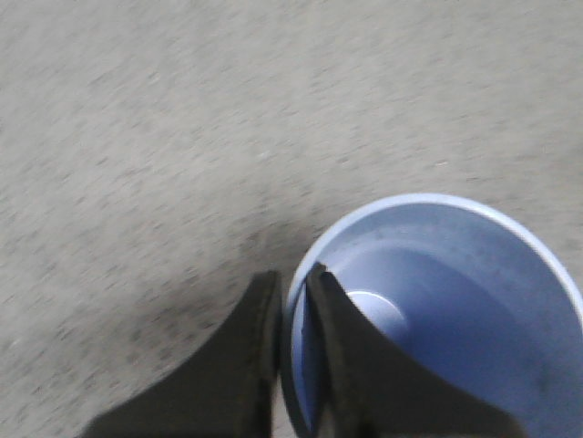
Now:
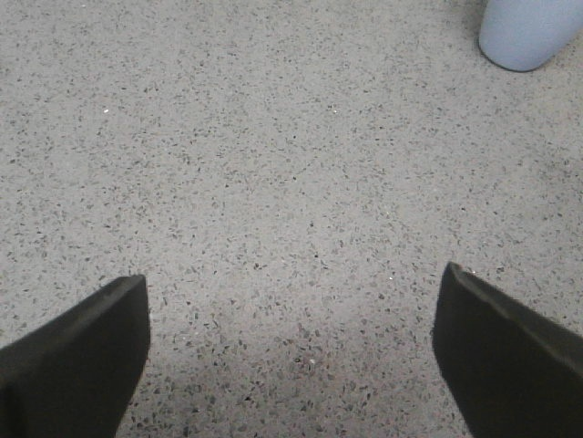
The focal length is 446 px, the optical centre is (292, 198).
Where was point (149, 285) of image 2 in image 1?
out of view
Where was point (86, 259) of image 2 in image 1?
out of view
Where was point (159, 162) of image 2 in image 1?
out of view
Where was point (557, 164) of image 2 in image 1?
out of view
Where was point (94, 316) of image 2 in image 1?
on the gripper
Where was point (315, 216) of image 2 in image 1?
out of view
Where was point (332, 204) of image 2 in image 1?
out of view
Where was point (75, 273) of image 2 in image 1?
out of view
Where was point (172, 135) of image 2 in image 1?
out of view
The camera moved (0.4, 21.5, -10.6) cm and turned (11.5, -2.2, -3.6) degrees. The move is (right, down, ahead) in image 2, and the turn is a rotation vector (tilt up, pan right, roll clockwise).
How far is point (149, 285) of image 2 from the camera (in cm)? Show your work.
Same point in image 1: out of view, so can't triangulate
Depth by eye: about 22.8 cm
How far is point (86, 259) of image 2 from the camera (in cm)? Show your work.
Same point in image 1: out of view, so can't triangulate
Depth by eye: about 23.3 cm
